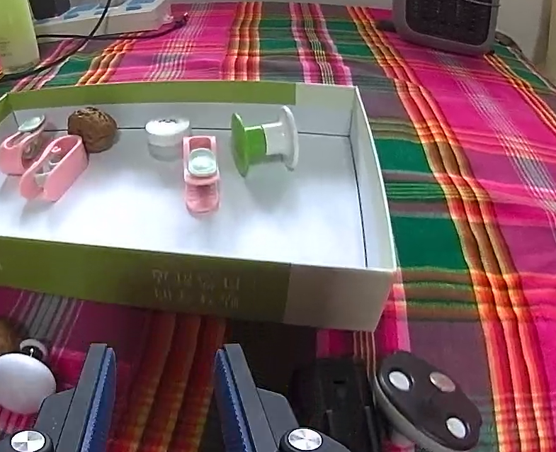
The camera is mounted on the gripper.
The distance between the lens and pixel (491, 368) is 16.0 centimeters.
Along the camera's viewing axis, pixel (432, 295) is 18.7 centimeters out.
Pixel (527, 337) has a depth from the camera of 17.1 centimeters.
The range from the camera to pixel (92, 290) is 16.5 centimeters.
